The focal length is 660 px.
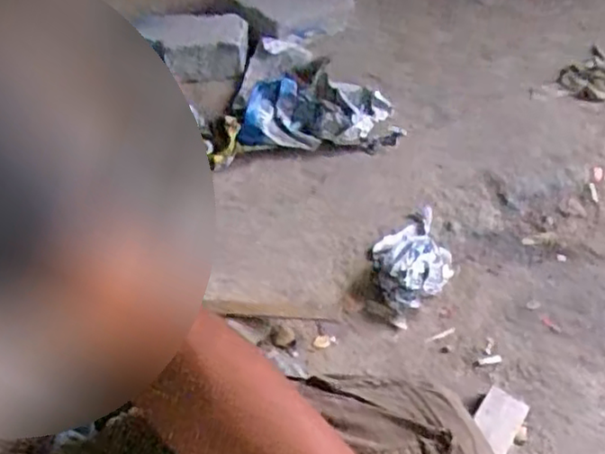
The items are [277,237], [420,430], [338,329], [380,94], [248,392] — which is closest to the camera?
[248,392]

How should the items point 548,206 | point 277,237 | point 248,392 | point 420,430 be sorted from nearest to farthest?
point 248,392, point 420,430, point 277,237, point 548,206

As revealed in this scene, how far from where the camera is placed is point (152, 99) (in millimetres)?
1063

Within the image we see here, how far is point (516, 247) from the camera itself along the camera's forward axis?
100.6 centimetres

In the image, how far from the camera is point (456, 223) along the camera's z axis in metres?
1.003

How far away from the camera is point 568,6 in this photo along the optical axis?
4.913 feet

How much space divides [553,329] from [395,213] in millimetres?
273

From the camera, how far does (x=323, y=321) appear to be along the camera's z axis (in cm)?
87.5

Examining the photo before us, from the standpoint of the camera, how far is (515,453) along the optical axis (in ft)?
2.558

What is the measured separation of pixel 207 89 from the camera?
122.0cm

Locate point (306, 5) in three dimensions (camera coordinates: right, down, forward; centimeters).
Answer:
(0.9, -47.0, 140.8)

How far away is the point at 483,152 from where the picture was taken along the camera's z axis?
3.823ft

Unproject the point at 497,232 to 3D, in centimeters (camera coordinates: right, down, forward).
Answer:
(29.8, 0.9, 101.6)

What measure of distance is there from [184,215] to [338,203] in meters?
0.235

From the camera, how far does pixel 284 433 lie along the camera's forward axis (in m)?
0.359

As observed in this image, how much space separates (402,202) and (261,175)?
0.224 metres

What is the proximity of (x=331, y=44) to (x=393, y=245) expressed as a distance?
1.734 feet

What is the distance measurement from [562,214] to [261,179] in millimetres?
482

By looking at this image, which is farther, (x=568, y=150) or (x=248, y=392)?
(x=568, y=150)

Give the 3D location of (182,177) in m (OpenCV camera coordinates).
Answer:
(-0.187, -0.076, 1.028)

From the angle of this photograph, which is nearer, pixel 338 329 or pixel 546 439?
pixel 546 439

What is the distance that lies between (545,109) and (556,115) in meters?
0.027

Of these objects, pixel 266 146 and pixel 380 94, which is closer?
pixel 266 146
